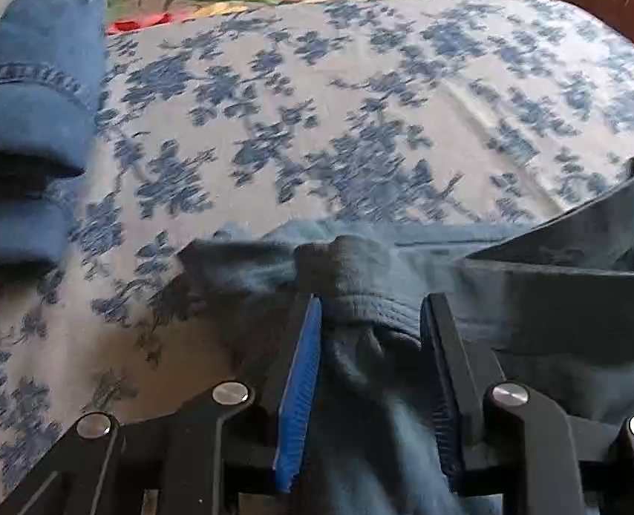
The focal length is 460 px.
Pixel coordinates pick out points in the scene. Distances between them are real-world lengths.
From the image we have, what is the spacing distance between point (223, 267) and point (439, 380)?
91mm

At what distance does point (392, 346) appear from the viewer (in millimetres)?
123

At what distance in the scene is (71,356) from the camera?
158mm

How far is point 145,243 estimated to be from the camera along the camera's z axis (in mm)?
193

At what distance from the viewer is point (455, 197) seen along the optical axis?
211 millimetres

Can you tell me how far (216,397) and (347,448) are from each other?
0.06 m

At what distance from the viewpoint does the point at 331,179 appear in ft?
0.72

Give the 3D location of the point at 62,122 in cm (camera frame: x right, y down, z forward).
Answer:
(-10.5, -5.0, 15.9)

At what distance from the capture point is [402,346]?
0.12 m

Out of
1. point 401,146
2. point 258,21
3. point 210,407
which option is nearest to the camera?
point 210,407

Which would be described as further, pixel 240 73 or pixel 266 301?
pixel 240 73

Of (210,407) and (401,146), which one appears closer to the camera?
(210,407)

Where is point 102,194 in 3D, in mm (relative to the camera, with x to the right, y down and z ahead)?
(-109, -29, 211)

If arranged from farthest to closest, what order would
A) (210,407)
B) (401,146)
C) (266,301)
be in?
(401,146) → (266,301) → (210,407)

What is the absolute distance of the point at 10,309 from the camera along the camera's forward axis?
0.553 feet

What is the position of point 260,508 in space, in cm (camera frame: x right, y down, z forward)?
(-2.0, 7.9, 12.8)

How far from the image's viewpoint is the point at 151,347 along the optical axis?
16.3 centimetres

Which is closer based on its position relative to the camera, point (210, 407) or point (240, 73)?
point (210, 407)

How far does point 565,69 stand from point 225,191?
0.913 feet

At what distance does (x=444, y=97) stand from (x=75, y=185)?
0.720 ft

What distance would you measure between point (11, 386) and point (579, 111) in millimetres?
354

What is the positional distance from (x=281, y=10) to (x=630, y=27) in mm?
1318

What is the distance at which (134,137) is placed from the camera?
240mm
